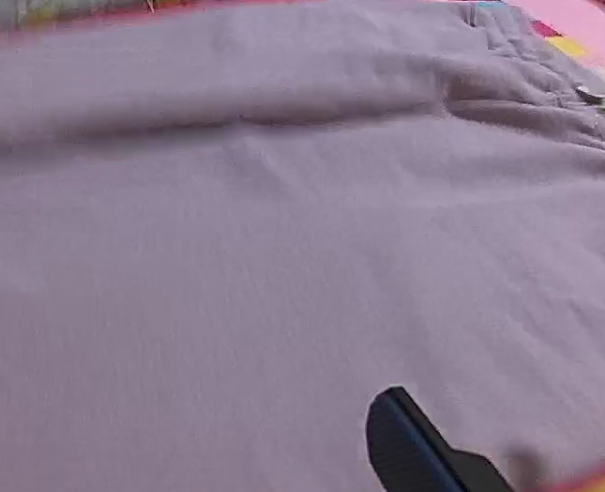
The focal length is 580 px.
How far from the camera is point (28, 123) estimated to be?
0.315 meters

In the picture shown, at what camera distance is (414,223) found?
0.286m

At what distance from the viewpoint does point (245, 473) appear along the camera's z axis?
0.188 m

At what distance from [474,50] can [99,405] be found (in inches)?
15.83

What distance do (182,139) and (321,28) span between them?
0.693ft

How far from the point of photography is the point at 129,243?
10.48 inches

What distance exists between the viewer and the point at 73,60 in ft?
1.396

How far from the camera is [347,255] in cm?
26.7

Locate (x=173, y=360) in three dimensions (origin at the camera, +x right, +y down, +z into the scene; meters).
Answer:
(-0.050, 0.045, 0.221)

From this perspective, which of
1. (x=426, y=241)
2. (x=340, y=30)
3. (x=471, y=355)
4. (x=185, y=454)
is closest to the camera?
(x=185, y=454)

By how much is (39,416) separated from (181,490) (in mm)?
63

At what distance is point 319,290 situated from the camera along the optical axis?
0.252 meters

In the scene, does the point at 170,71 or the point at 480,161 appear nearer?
the point at 480,161

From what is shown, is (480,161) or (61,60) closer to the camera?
(480,161)

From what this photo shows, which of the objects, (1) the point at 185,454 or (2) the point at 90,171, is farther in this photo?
(2) the point at 90,171

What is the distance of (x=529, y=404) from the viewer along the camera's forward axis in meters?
0.212

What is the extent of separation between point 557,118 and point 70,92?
1.091ft

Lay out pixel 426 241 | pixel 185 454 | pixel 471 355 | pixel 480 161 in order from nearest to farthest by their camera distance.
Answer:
pixel 185 454
pixel 471 355
pixel 426 241
pixel 480 161

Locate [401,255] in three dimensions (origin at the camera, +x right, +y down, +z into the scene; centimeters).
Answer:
(4.7, 0.5, 26.9)

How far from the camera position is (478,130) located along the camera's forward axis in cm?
35.5

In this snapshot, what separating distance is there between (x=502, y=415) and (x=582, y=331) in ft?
0.209

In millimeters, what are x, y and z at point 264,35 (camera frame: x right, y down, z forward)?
(-25, -173, 458)

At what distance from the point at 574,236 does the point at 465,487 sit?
23.9 cm
